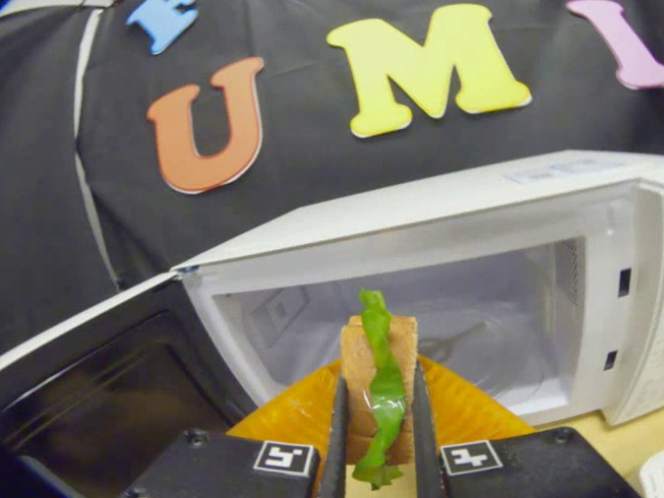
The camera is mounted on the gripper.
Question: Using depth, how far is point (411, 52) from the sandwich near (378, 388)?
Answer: The distance is about 63.4 cm.

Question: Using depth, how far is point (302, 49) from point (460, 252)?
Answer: The distance is about 61.4 cm.

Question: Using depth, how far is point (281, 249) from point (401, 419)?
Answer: The distance is about 13.3 cm.

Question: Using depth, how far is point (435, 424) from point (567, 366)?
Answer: The distance is about 20.4 cm.

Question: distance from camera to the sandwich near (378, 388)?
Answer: It's about 10.8 cm away.

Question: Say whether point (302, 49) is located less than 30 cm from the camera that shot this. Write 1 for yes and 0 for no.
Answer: 0

